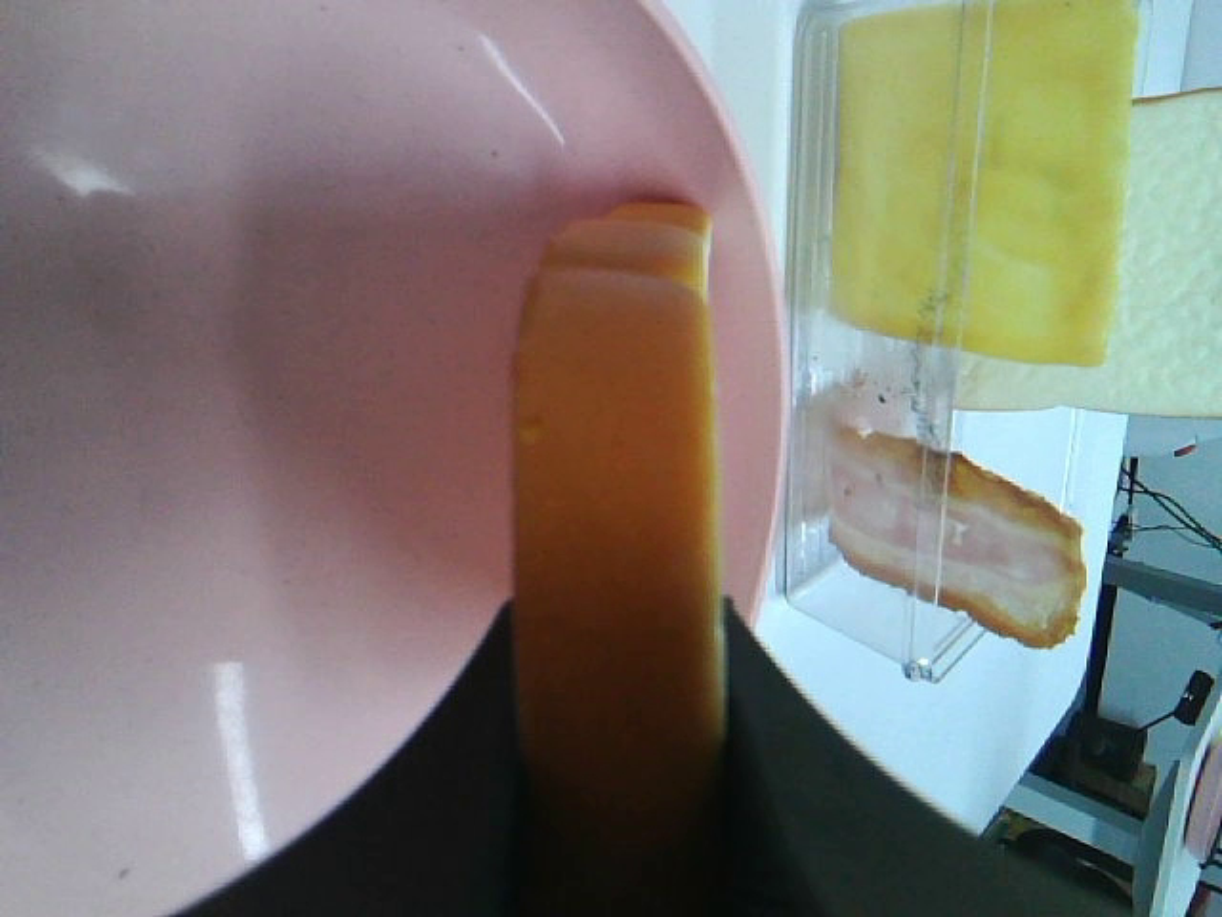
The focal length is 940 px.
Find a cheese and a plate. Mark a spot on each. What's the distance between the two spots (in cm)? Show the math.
Cheese: at (1033, 253), depth ≈ 21.6 cm
Plate: at (281, 211), depth ≈ 14.5 cm
Offset across the image ≈ 14.7 cm
Depth offset = 21.6 - 14.5 = 7.1 cm
Total distance = sqrt(offset across the image^2 + depth offset^2) = sqrt(14.7^2 + 7.1^2) = 16.3 cm
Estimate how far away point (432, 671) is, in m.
0.189
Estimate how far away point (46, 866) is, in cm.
13.9
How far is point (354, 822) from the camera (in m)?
0.072
